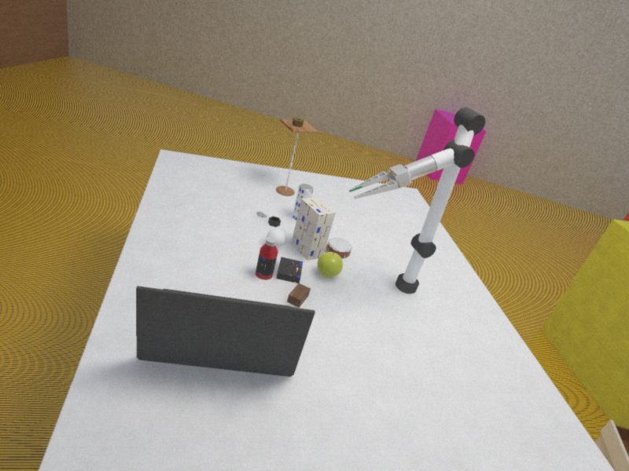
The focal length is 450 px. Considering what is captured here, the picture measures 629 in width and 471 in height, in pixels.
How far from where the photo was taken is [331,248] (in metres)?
1.511

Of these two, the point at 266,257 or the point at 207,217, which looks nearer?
the point at 266,257

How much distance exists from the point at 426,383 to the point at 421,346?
0.130 metres

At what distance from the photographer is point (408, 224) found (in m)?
1.857

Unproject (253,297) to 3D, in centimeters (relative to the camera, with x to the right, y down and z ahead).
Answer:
(-17.0, 17.2, 125.8)

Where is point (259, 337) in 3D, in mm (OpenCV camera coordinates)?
(-118, 218, 960)

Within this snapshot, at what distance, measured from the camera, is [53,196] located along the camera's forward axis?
8.466 ft

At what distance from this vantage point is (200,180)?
176.2cm

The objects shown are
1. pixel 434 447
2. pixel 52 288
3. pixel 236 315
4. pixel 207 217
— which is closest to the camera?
pixel 236 315

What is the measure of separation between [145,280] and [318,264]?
1.638ft

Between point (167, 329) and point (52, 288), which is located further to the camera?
point (52, 288)

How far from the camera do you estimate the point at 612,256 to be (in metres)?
2.165

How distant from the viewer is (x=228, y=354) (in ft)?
3.251

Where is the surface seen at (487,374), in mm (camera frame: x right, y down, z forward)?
(461, 373, 1208)

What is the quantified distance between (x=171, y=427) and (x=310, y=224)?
0.729 meters

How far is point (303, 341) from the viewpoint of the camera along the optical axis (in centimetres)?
97.1

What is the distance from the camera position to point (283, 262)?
4.552 ft

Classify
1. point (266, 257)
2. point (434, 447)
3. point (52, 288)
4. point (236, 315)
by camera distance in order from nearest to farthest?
point (236, 315)
point (434, 447)
point (266, 257)
point (52, 288)

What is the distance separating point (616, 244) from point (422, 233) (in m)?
1.380

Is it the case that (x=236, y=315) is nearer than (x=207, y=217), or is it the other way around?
(x=236, y=315)

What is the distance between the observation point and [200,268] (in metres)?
1.309

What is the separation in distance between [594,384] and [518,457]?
58.78 inches

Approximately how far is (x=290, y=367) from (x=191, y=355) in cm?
22.1
